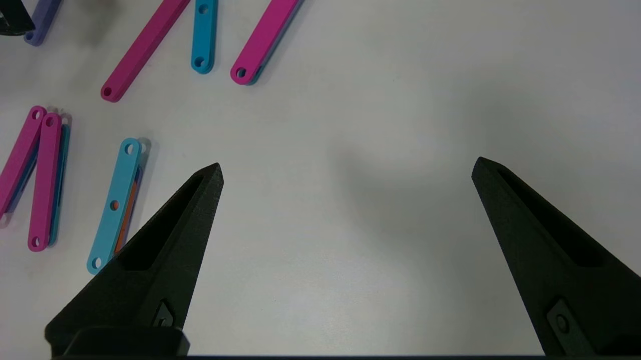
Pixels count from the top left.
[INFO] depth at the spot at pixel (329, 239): 24.3 centimetres
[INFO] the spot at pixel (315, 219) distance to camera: 24.7 centimetres
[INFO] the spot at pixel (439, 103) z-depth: 23.9 centimetres
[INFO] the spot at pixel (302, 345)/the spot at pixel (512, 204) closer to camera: The spot at pixel (512, 204)
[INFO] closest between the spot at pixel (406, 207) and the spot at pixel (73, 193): The spot at pixel (406, 207)
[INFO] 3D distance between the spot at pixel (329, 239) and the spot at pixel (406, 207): 6.0 centimetres
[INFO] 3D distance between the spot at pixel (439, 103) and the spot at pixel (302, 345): 20.3 centimetres
